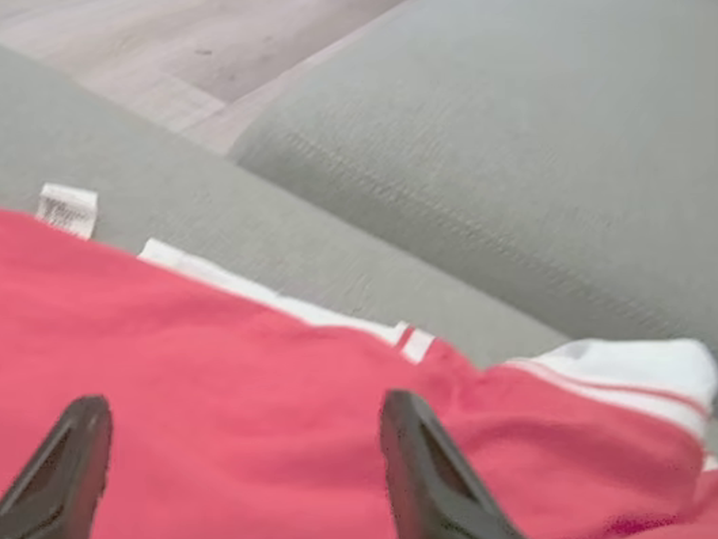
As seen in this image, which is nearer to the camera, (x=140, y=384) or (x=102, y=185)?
(x=140, y=384)

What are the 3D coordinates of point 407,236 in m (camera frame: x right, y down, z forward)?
(0.034, -0.023, 0.516)

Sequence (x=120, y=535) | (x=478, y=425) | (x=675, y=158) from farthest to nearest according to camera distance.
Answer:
1. (x=675, y=158)
2. (x=478, y=425)
3. (x=120, y=535)

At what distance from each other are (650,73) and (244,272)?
63.9 cm

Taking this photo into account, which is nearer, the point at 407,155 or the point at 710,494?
the point at 710,494

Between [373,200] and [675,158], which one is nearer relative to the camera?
[373,200]

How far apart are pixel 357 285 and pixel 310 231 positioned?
48mm

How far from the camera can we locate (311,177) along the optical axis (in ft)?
1.726

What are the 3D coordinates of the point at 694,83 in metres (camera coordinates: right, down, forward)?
(0.359, -0.198, 0.829)

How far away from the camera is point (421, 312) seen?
34.1 centimetres

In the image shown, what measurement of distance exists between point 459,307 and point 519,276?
15.5 centimetres

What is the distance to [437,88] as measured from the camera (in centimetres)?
60.9

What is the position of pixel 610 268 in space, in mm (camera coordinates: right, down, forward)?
(172, 1, 508)

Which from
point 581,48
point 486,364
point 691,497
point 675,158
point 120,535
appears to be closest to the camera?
point 120,535

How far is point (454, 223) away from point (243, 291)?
0.258 m

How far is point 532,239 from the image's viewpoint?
1.678ft

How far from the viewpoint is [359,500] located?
0.196 metres

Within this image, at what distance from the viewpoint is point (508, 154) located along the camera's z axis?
0.559 m

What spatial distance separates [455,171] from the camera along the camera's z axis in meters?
0.533

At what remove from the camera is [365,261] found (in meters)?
0.363

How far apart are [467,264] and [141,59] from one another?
0.990 meters

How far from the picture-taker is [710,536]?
0.218 m
